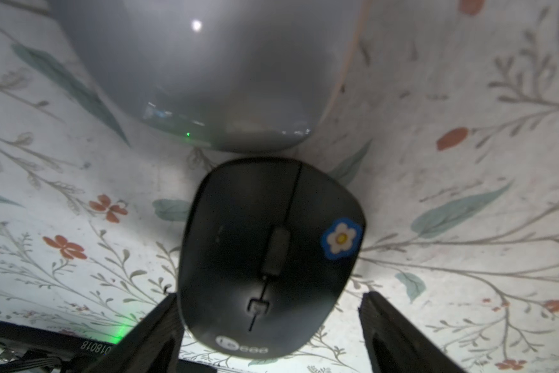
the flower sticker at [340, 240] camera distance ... 2.7 inches.
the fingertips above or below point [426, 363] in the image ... Above.
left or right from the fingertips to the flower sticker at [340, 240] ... Right.
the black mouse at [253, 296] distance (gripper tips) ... 1.2 inches.
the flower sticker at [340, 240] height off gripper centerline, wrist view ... 1.6 inches up.
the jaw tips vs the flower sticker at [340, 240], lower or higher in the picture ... Lower.
